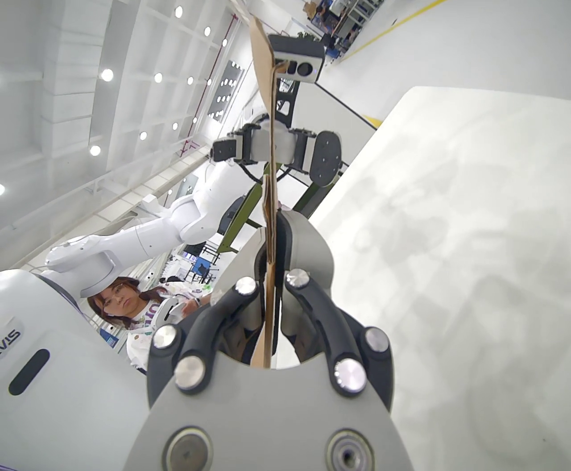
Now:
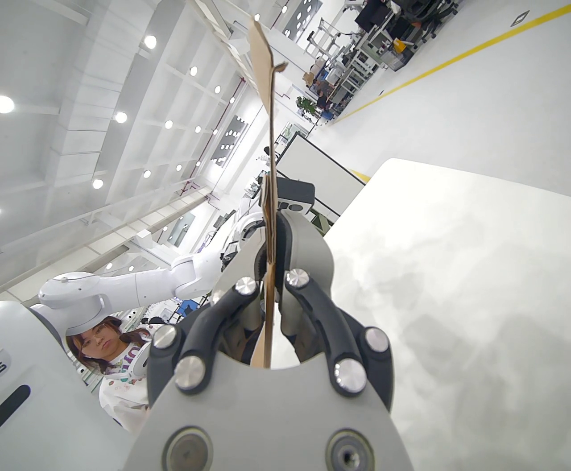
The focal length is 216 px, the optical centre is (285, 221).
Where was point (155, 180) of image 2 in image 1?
[152, 142]
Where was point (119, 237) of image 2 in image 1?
[126, 203]
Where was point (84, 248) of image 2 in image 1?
[94, 216]
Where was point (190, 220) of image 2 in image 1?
[193, 182]
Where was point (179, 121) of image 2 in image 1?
[170, 73]
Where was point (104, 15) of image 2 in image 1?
out of view
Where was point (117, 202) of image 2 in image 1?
[118, 167]
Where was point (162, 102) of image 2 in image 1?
[148, 53]
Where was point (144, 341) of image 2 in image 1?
[163, 298]
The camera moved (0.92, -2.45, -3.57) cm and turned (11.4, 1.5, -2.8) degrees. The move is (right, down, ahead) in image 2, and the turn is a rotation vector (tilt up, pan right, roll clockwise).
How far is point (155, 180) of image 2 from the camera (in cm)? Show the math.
In image 1: (152, 142)
Lens distortion: small
Without the rotation = (152, 142) rotated by (-11.4, -1.5, 2.8) degrees = (154, 181)
Shift in x = 154 - 155 = -1 px, too small to triangulate
Estimated depth: about 564.4 cm
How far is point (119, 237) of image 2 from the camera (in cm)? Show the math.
In image 1: (126, 203)
Lens distortion: too large to triangulate
Estimated depth: about 485.6 cm
